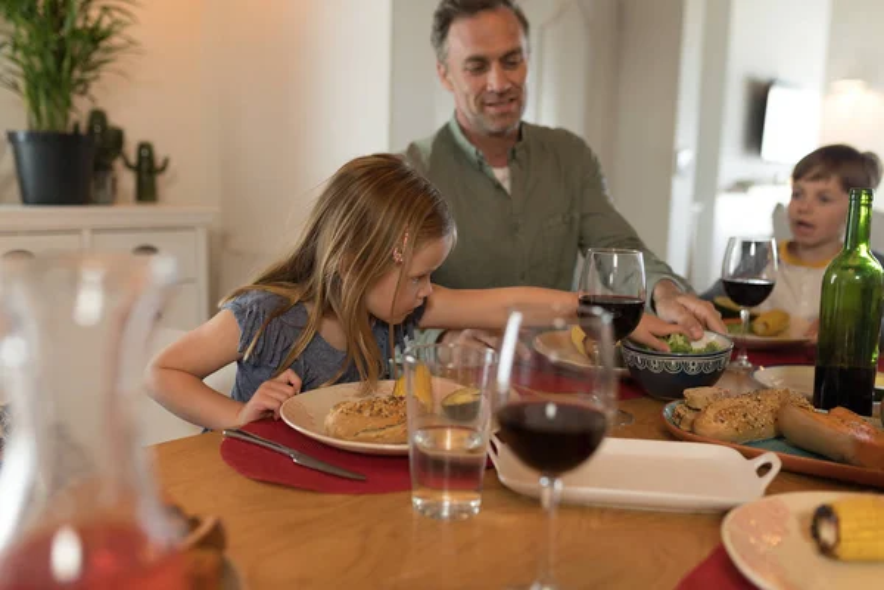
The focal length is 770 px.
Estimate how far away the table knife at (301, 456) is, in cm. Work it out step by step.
Edge pixels: (224, 429), (358, 480)
Physical span parallel to the image plane ≈ 15.9 cm
Apparent span = √((358 − 224)² + (480 − 429)²) = 143 px
Distance from the camera = focal length × physical span ÷ apparent span = 770 × 15.9 ÷ 143 = 85.6 cm
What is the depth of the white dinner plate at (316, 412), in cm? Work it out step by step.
Edge pixels: (280, 407), (407, 453)
Physical span parallel to the image plane ≈ 17.8 cm
Apparent span = √((407 − 280)² + (453 − 407)²) = 135 px
Distance from the camera = focal length × physical span ÷ apparent span = 770 × 17.8 ÷ 135 = 101.5 cm
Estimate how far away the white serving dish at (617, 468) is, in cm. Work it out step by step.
Edge pixels: (490, 460), (774, 479)
Physical span parallel to the image plane ≈ 30.6 cm
Apparent span = √((774 − 490)² + (479 − 460)²) = 285 px
Distance from the camera = focal length × physical span ÷ apparent span = 770 × 30.6 ÷ 285 = 82.7 cm
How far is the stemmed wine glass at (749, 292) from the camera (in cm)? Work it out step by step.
Edge pixels: (759, 237), (733, 366)
Physical span parallel to the image plane ≈ 26.0 cm
Apparent span = √((759 − 733)² + (366 − 237)²) = 132 px
Distance from the camera = focal length × physical span ÷ apparent span = 770 × 26.0 ÷ 132 = 151.7 cm
